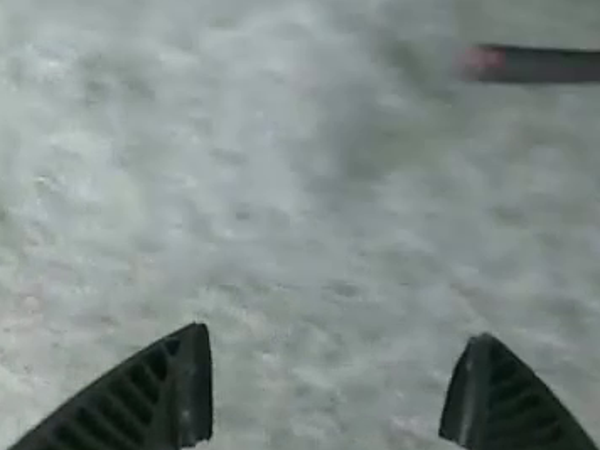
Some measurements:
Does the spot at [567, 155] or the spot at [135, 393] sit farther from the camera? Given the spot at [567, 155] and the spot at [135, 393], the farther one from the lens is the spot at [567, 155].
So is the spot at [85, 107] further from the camera than 240 millimetres, would you say? True or false? false
How far does the spot at [487, 7] lie from the point of view of this shot? The distance between the lens and the spot at [487, 7] is 135 millimetres.
Estimate the distance from the camera to the spot at [583, 235]. The range from the camera to the spot at [583, 235] is 155 millimetres.
